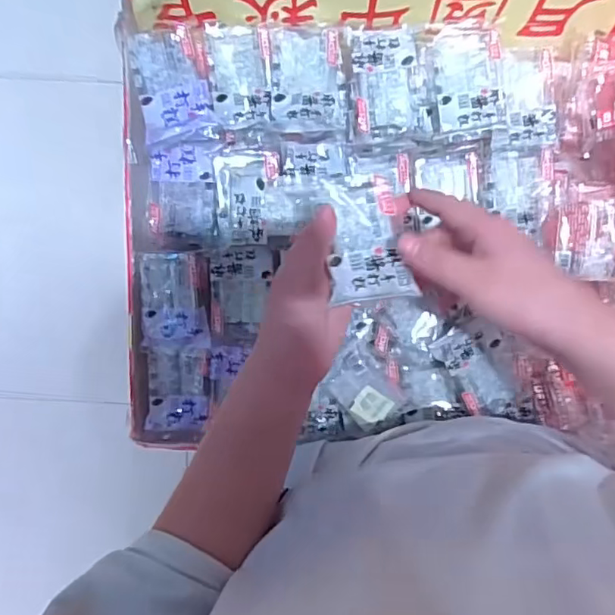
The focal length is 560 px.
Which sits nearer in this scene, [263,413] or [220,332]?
[263,413]

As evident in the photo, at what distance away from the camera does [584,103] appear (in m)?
0.512

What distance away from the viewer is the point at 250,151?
0.548m

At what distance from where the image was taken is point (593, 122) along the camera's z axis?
504mm

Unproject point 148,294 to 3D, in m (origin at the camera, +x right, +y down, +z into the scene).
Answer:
(-0.155, -0.013, 0.548)

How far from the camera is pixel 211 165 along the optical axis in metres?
0.543

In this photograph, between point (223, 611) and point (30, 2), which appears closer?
point (223, 611)

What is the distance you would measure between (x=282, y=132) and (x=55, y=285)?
163.8cm

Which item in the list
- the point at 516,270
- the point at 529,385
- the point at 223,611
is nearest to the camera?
the point at 223,611

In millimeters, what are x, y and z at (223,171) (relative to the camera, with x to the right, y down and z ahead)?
(-79, -128, 527)

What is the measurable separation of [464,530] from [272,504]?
14.8 centimetres

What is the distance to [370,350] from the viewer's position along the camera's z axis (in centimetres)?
55.2

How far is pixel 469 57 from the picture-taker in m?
0.503

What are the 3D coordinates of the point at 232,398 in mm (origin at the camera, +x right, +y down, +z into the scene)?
(-54, 66, 407)

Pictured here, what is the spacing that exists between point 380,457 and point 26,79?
1.773 m

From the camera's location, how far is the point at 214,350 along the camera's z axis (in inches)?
22.30

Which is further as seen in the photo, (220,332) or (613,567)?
(220,332)

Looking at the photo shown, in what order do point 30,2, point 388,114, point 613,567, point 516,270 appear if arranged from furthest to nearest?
point 30,2 > point 388,114 > point 516,270 > point 613,567

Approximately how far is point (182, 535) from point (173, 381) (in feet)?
0.698

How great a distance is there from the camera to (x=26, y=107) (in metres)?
1.749

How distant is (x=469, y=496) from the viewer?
0.339m

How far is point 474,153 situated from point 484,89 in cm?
5.7

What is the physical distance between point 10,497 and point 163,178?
1698mm
